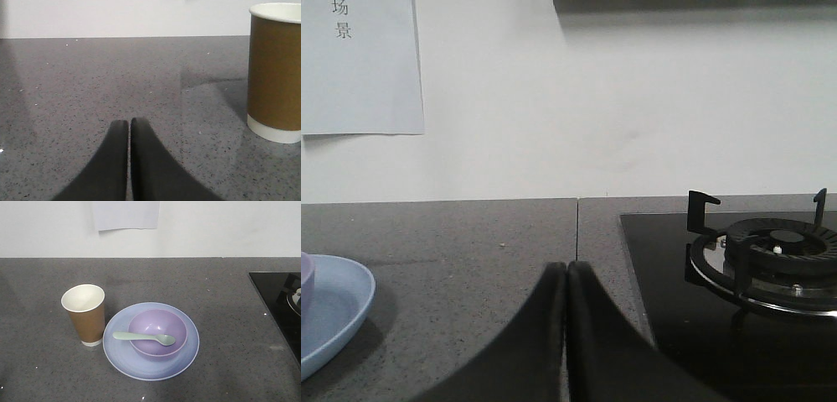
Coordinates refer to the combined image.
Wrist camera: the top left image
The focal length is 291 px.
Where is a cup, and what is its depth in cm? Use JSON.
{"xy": [285, 71], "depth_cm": 26.8}
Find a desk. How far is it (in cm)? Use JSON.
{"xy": [63, 113], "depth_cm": 33.8}
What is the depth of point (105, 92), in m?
0.388
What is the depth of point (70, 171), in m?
0.250
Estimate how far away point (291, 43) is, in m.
0.255
